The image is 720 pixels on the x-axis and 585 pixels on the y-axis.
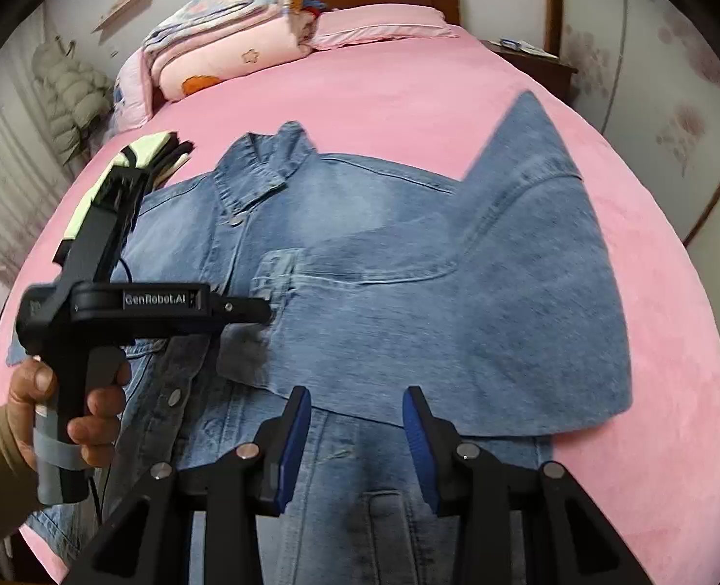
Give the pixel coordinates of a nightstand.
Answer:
(535, 64)

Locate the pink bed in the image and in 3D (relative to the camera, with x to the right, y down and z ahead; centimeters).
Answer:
(403, 93), at (8.6, -39.3, 48.8)

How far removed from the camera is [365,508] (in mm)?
140

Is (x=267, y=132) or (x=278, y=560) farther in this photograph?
(x=267, y=132)

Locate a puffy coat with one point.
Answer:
(68, 103)

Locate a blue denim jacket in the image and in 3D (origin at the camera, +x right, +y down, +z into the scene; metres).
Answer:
[364, 273], at (0.004, -0.016, 0.247)

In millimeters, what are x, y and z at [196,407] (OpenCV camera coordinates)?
(-130, 89, 198)

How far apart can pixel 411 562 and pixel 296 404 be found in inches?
4.88

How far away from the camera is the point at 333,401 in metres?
0.190

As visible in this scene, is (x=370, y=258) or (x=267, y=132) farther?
(x=267, y=132)

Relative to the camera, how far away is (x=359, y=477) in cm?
15.4

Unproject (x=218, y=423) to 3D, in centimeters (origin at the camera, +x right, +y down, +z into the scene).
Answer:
(-10.6, 9.6, 18.9)

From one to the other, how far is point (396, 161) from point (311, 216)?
0.439ft

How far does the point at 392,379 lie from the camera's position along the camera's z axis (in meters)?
0.196

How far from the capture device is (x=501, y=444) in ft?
0.487

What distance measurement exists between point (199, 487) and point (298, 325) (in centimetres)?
16.8

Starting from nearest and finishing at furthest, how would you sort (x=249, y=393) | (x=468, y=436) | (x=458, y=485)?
(x=458, y=485) < (x=468, y=436) < (x=249, y=393)

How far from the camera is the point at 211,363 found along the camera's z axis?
0.222 metres

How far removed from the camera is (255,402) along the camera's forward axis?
199mm

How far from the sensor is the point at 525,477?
0.063 metres

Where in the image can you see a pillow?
[383, 25]

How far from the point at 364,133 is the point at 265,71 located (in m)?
0.814
